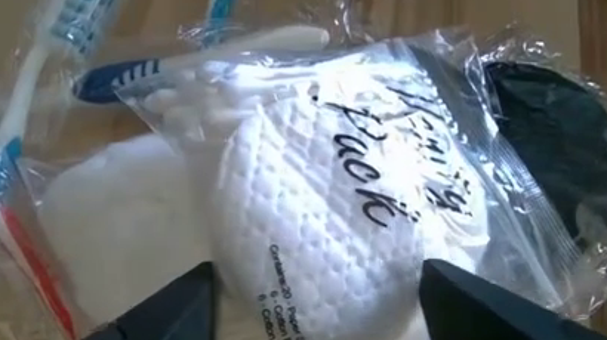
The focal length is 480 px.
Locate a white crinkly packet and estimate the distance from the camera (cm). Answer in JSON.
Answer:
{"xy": [319, 225], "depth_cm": 9.6}

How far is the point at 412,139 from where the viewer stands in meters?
0.116

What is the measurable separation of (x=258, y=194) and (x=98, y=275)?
0.054m

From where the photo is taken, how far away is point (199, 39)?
181 millimetres

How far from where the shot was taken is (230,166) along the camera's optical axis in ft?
0.322

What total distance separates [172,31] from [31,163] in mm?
78

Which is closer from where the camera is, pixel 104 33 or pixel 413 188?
pixel 413 188

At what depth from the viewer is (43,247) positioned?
138mm

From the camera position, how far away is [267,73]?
0.116m

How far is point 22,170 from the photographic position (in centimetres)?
14.3

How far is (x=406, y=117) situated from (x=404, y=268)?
38 mm

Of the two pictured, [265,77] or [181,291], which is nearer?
[181,291]

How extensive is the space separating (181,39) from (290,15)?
47 mm

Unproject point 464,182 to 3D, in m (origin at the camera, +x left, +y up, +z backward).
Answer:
(-0.039, -0.003, -0.120)

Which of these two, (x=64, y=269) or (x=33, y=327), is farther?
(x=33, y=327)

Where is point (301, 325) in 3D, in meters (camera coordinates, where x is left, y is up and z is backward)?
(0.000, -0.030, -0.091)

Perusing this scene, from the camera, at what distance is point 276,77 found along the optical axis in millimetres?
115

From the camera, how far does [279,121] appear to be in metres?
0.104
